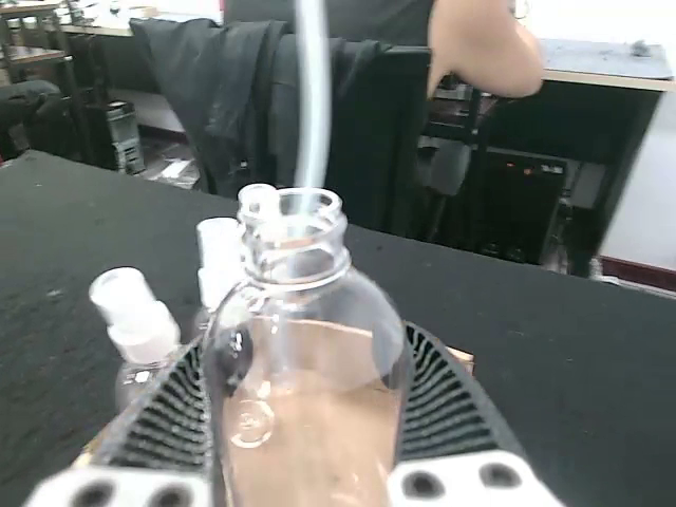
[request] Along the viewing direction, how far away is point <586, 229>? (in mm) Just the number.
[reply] 1662
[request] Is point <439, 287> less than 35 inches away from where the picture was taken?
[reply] yes
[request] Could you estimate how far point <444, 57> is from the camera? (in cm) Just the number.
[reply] 78.1
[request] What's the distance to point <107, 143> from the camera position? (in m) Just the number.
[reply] 1.904
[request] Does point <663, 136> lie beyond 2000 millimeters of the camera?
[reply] no
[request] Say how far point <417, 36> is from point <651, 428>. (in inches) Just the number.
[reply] 22.7
